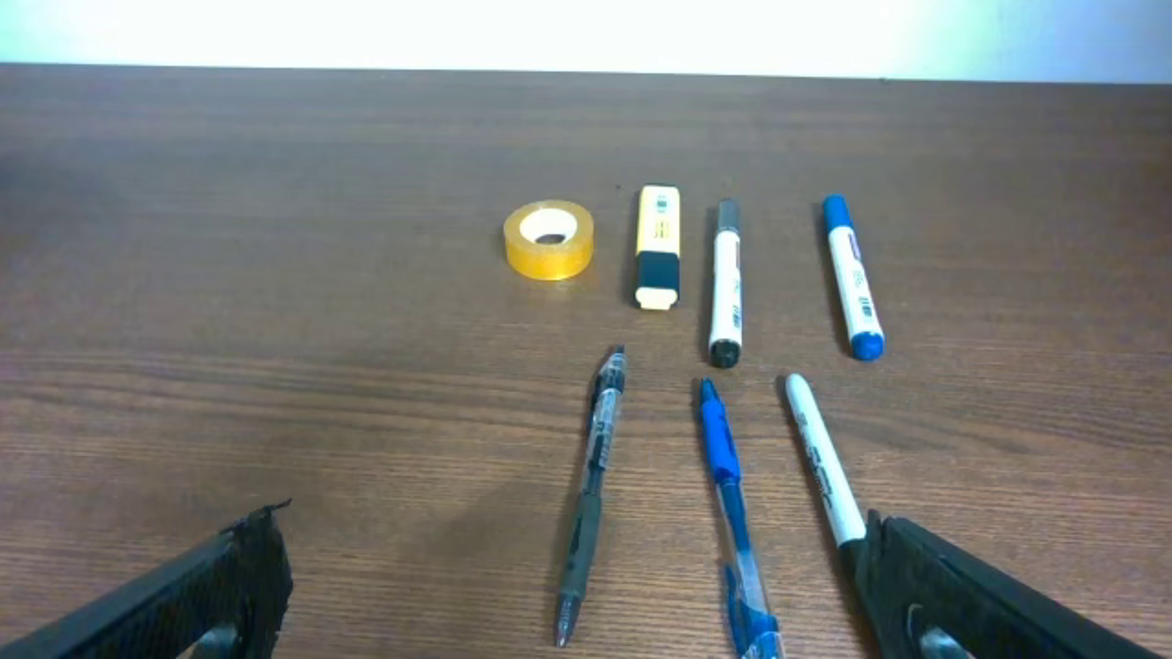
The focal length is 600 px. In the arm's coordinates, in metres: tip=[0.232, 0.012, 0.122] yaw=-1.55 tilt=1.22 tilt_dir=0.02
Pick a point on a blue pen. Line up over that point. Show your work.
Blue pen: at (751, 619)
Going straight down, the gripper lands: below the image
Gap right in the image ~ 0.059 m
Gap up in the image ~ 0.033 m
Image right, in the arm's axes = (cos(yaw), sin(yaw)) = (cos(-1.55), sin(-1.55)) = (0.021, -1.000)
Image up, in the arm's axes = (-sin(yaw), cos(yaw)) = (1.000, 0.021)
Move = gap right * image right + gap up * image up = 0.059 * (0.021, -1.000) + 0.033 * (1.000, 0.021) = (0.034, -0.058) m
Target = tip + move = (0.232, 0.012) + (0.034, -0.058) = (0.266, -0.046) m
Distance to move = sqrt(0.034**2 + (-0.058)**2) = 0.067 m
Lined up already (within 0.02 m)? 0.067 >= 0.02, so no
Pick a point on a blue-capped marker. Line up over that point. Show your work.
Blue-capped marker: at (865, 330)
Going straight down, the gripper lands: below the image
Gap right in the image ~ 0.142 m
Gap up in the image ~ 0.170 m
Image right, in the arm's axes = (cos(yaw), sin(yaw)) = (cos(-1.55), sin(-1.55)) = (0.021, -1.000)
Image up, in the arm's axes = (-sin(yaw), cos(yaw)) = (1.000, 0.021)
Move = gap right * image right + gap up * image up = 0.142 * (0.021, -1.000) + 0.170 * (1.000, 0.021) = (0.173, -0.138) m
Target = tip + move = (0.232, 0.012) + (0.173, -0.138) = (0.405, -0.126) m
Distance to move = sqrt(0.173**2 + (-0.138)**2) = 0.221 m
Lined up already (within 0.02 m)? 0.221 >= 0.02, so no
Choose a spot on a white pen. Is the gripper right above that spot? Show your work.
White pen: at (848, 528)
Going straight down, the gripper lands: below the image
Gap right in the image ~ 0.102 m
Gap up in the image ~ 0.066 m
Image right, in the arm's axes = (cos(yaw), sin(yaw)) = (cos(-1.55), sin(-1.55)) = (0.021, -1.000)
Image up, in the arm's axes = (-sin(yaw), cos(yaw)) = (1.000, 0.021)
Move = gap right * image right + gap up * image up = 0.102 * (0.021, -1.000) + 0.066 * (1.000, 0.021) = (0.068, -0.101) m
Target = tip + move = (0.232, 0.012) + (0.068, -0.101) = (0.300, -0.089) m
Distance to move = sqrt(0.068**2 + (-0.101)**2) = 0.122 m
Lined up (within 0.02 m)? 0.122 >= 0.02, so no
